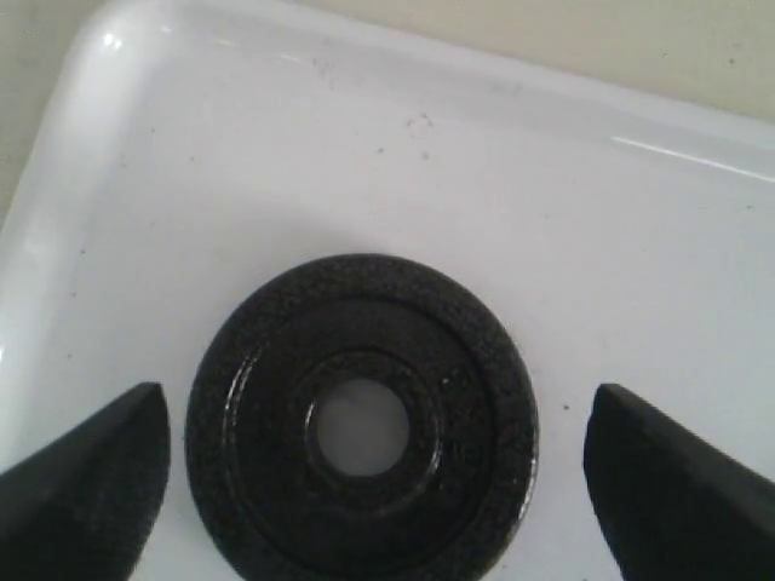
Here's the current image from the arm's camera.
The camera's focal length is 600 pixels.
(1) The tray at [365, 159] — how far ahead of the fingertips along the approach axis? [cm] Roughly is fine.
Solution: Roughly 8 centimetres.
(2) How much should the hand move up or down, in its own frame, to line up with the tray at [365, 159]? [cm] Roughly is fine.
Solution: Go 4 centimetres up.
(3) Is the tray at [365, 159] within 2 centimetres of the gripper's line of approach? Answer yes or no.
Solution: no
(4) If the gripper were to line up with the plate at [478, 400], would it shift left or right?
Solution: Pretty sure it's right.
